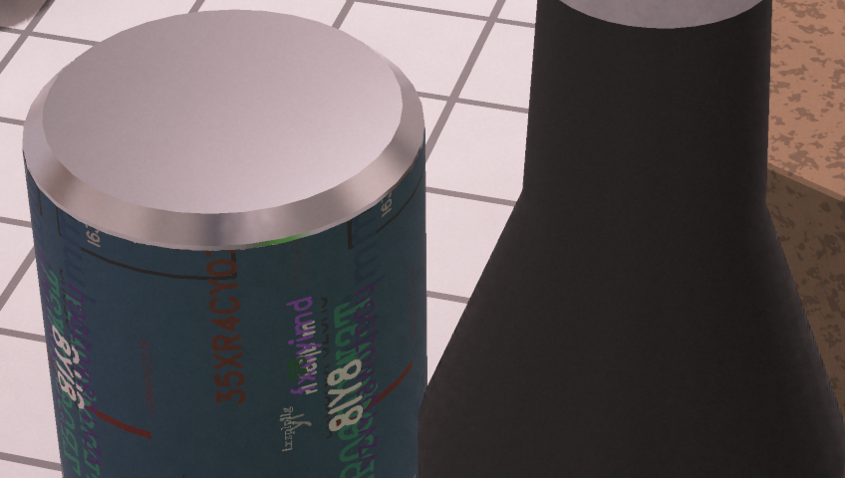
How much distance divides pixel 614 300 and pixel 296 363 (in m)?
0.149

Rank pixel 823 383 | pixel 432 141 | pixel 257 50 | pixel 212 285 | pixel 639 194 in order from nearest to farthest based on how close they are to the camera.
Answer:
pixel 639 194 → pixel 823 383 → pixel 212 285 → pixel 257 50 → pixel 432 141

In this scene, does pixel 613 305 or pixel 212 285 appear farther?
pixel 212 285

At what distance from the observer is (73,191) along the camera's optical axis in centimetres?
46.4

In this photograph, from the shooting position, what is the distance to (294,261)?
46.0 centimetres

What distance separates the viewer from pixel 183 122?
47.8cm

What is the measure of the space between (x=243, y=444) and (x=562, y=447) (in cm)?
15.1

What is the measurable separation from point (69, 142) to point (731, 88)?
0.184m

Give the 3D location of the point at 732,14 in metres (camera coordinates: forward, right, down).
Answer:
(0.312, 0.037, -0.027)

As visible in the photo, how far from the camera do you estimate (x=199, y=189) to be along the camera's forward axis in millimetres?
461

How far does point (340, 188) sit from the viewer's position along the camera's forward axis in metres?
0.462

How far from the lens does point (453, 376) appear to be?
357 mm

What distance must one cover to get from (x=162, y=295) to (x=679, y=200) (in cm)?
15.8

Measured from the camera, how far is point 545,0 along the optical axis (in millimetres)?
321

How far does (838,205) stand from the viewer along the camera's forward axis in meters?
0.519

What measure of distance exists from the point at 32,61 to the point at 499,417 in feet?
1.218

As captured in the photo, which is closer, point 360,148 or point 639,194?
point 639,194

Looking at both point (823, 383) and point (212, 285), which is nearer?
point (823, 383)

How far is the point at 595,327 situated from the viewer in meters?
0.335

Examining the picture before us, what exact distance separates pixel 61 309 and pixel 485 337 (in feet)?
0.504

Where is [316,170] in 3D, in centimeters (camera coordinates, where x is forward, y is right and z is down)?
(46.6, -1.9, -1.2)

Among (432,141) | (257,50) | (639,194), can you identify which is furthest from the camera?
(432,141)

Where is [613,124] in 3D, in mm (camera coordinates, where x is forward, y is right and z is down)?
(320, 23, -14)
